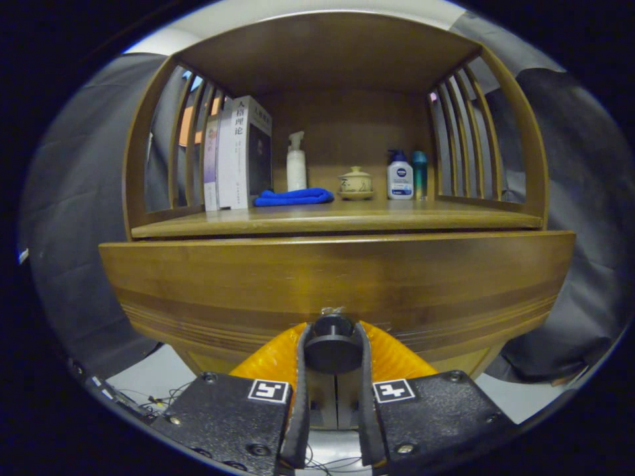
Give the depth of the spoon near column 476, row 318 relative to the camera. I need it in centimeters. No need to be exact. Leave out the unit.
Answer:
not found
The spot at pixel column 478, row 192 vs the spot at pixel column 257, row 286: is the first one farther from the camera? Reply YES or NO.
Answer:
YES
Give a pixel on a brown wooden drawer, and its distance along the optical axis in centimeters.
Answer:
column 338, row 284, 16 centimeters
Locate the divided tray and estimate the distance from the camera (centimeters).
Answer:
no divided tray in this image
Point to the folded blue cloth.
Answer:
column 294, row 196
